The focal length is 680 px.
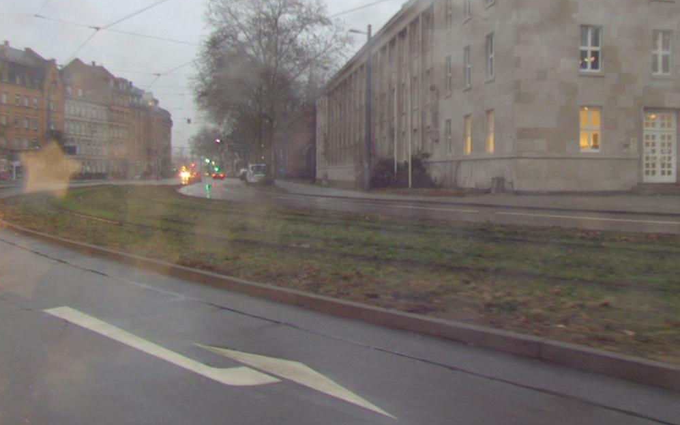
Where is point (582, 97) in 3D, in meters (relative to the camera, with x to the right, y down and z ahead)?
(10.68, -4.91, 28.92)

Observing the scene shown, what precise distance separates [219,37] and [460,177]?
88.6ft

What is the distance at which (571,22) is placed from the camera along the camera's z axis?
28.7m

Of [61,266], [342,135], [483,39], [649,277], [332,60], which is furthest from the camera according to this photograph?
[342,135]

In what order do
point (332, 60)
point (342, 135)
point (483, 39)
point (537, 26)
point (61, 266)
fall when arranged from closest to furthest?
1. point (61, 266)
2. point (537, 26)
3. point (483, 39)
4. point (332, 60)
5. point (342, 135)

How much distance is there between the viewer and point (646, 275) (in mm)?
8537

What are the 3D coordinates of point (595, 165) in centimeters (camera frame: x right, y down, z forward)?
(1131, -200, 2915)

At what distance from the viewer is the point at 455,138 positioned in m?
36.5

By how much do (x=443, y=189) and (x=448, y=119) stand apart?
402 cm

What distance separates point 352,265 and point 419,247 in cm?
285

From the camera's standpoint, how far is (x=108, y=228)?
1707 cm

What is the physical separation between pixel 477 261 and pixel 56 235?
9.22 m

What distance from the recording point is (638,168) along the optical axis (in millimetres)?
29458

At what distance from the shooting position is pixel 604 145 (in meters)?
29.2

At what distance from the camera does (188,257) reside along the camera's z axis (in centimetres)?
1092

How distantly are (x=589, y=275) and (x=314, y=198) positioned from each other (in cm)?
2792

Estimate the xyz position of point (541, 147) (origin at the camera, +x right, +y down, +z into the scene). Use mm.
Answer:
(8776, -2709, 28779)

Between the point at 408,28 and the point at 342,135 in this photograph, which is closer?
the point at 408,28

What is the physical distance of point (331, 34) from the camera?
184 ft

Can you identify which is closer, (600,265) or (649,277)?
(649,277)

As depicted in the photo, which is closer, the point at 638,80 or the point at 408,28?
the point at 638,80

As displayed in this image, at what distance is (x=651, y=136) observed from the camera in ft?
98.0

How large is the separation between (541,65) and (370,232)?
17.1 meters
